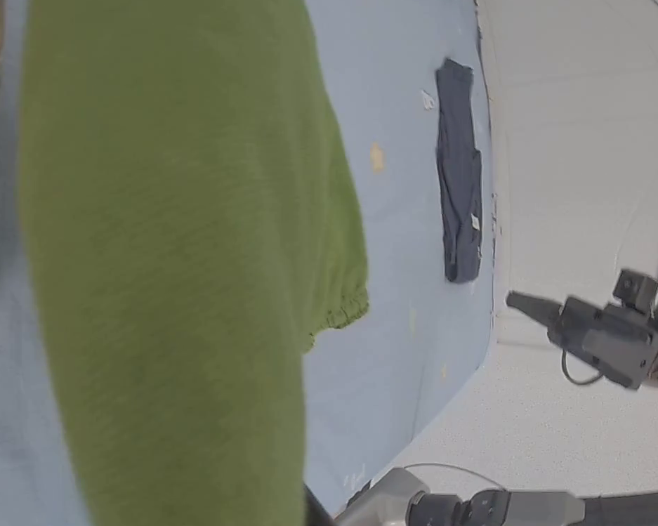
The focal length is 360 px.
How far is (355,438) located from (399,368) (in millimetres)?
127

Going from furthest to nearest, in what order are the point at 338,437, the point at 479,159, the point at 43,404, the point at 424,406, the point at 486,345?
the point at 486,345 → the point at 479,159 → the point at 424,406 → the point at 338,437 → the point at 43,404

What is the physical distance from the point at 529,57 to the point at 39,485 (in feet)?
4.395

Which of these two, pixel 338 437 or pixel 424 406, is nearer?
pixel 338 437

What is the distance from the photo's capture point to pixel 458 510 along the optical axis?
0.477 meters

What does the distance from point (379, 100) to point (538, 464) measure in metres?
1.104

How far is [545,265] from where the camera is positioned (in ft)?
3.253

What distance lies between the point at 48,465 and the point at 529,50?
1.340m

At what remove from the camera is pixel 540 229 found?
0.996m

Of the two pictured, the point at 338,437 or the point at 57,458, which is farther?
the point at 338,437

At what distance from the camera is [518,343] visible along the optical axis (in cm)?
102.5

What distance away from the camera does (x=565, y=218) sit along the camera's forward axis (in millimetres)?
956

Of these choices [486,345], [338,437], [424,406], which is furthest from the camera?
[486,345]

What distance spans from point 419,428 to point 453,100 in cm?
60.8

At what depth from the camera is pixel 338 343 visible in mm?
378

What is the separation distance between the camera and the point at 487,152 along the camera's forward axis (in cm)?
97.0

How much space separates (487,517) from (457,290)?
1.358ft

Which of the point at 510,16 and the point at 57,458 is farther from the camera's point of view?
the point at 510,16

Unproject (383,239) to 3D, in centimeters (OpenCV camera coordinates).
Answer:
(6.7, -2.9, 45.2)

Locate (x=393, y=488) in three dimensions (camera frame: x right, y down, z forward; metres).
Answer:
(0.114, 0.343, 0.523)

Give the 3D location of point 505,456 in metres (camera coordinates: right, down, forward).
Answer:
(0.561, 0.573, 1.025)

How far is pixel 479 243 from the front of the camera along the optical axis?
31.72 inches

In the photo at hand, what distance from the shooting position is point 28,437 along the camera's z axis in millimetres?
138
